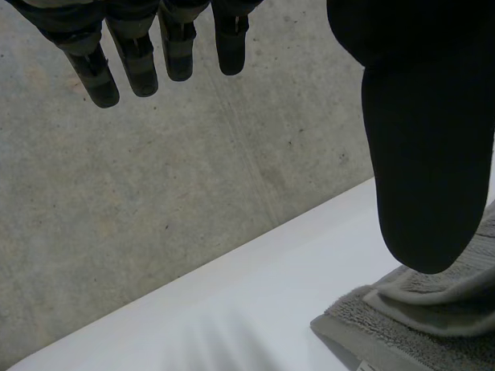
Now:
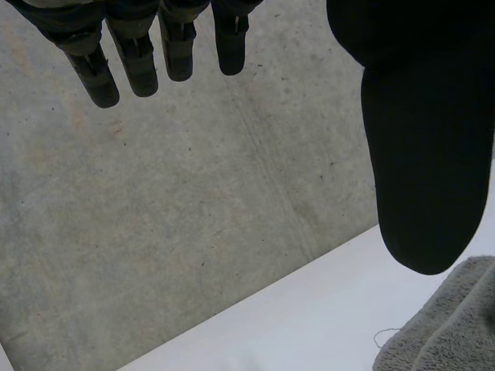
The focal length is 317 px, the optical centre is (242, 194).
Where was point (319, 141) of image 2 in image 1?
[289, 107]
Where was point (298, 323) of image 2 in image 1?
[257, 280]
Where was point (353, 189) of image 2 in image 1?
[322, 156]
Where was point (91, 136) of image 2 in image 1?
[46, 88]
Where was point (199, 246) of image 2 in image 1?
[163, 209]
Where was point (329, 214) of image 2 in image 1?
[296, 181]
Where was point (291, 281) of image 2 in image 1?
[255, 245]
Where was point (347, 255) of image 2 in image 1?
[311, 220]
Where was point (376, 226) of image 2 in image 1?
[342, 193]
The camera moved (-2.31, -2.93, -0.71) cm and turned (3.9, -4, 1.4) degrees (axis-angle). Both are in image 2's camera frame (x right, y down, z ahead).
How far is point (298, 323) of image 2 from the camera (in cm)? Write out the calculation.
In image 1: (257, 280)
Lens distortion: small
Without the rotation = (257, 280) rotated by (-3.9, 4, -1.4) degrees = (282, 304)
Parallax in y = 304 - 323 = -19 px
Pixels from centre = 304 - 194 = 110 px
Depth = (focal length × move down - pixels from centre × move ahead) / parallax = (317 × (-2.93) - 110 × (-0.71)) / (-19) = (-928.81 - (-78.1)) / (-19) = -850.71 / (-19) = 44.8 cm
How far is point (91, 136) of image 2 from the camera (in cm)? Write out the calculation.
In image 1: (46, 88)
Lens distortion: small
Without the rotation = (46, 88) rotated by (-3.9, 4, -1.4) degrees = (77, 119)
Parallax in y = 119 - 136 = -17 px
Pixels from centre = 119 - 194 = -75 px
Depth = (focal length × move down - pixels from centre × move ahead) / parallax = (317 × (-2.93) - (-75) × (-0.71)) / (-17) = (-928.81 - 53.25) / (-17) = -982.06 / (-17) = 57.8 cm
